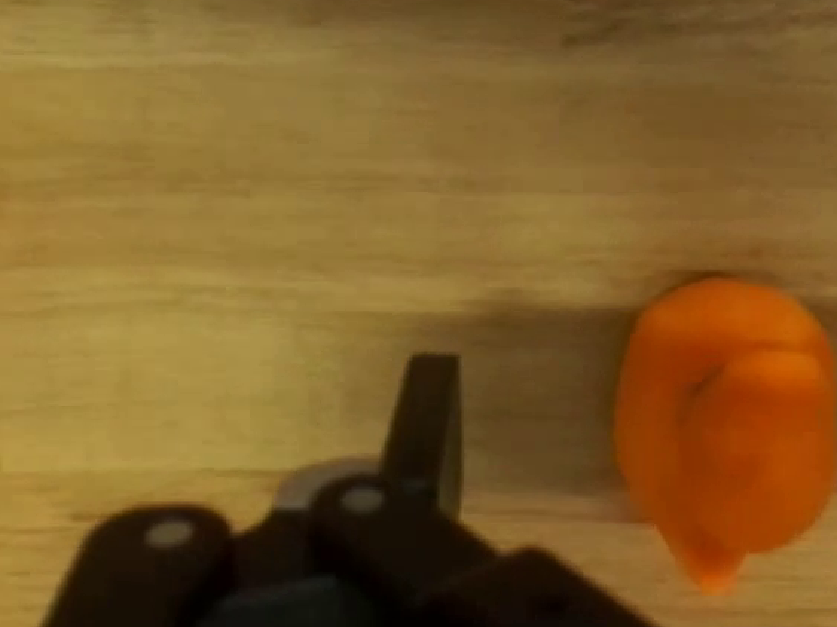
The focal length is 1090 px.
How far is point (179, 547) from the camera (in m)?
0.105
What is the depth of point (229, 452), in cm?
21.4
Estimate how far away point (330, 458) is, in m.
0.214
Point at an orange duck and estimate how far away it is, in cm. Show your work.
Position in the image: (723, 395)
Endpoints: (718, 278), (732, 585)
Span in the image = √((732 − 718)² + (585 − 278)²) = 307 px
Real span ≈ 5.2 cm
Distance from the camera = focal length × real span / span in the image = 1090 × 5.2 / 307 = 18.5 cm
